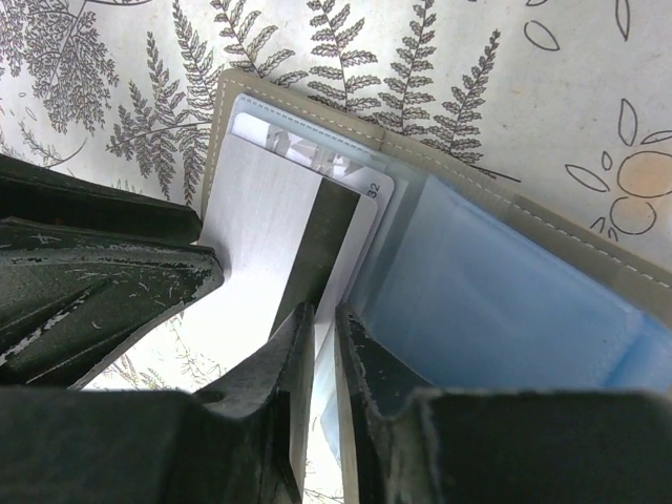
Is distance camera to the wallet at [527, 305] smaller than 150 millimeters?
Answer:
Yep.
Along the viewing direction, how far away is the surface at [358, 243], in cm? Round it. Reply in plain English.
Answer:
From where the picture was taken, the surface at [358, 243] is about 14 centimeters away.
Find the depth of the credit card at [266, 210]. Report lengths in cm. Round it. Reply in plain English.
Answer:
The credit card at [266, 210] is at a depth of 15 centimeters.
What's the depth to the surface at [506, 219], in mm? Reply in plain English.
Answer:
The camera sees the surface at [506, 219] at a depth of 122 millimeters.
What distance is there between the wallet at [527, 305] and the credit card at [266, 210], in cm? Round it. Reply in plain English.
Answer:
The direct distance between the wallet at [527, 305] and the credit card at [266, 210] works out to 8 centimeters.
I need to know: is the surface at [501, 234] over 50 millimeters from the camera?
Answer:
Yep.
